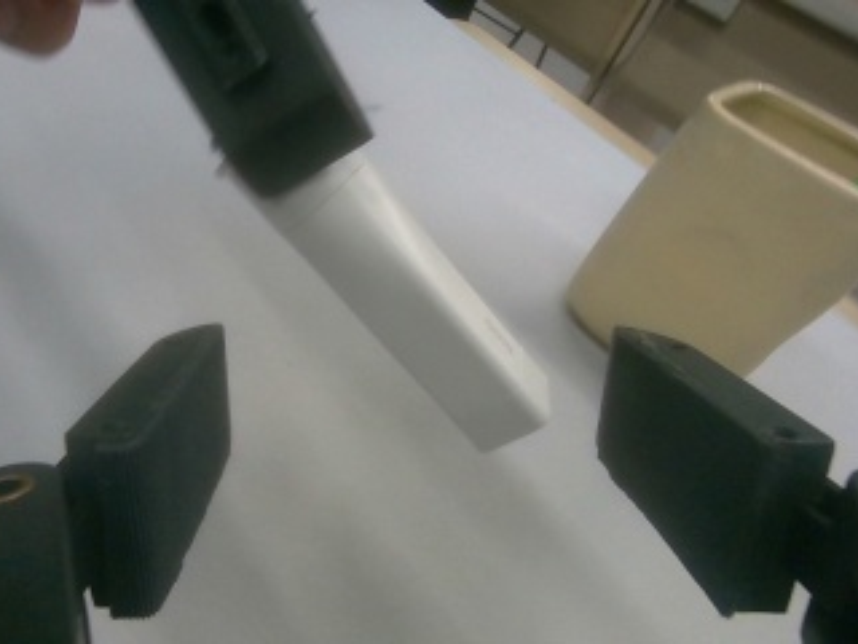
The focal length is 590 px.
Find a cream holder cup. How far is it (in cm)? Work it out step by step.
Pixel: (746, 234)
Opposite edges: (649, 171), (827, 305)
Size in the image = √((827 - 649)² + (305 - 171)²) = 223 px
Real size ≈ 8.0 cm
Distance from the camera = focal length × real size / size in the image = 590 × 8.0 / 223 = 21.2 cm
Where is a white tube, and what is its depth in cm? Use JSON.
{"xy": [339, 218], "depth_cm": 11.3}
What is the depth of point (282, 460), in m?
0.19
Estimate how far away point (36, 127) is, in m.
0.26
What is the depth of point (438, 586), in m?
0.17
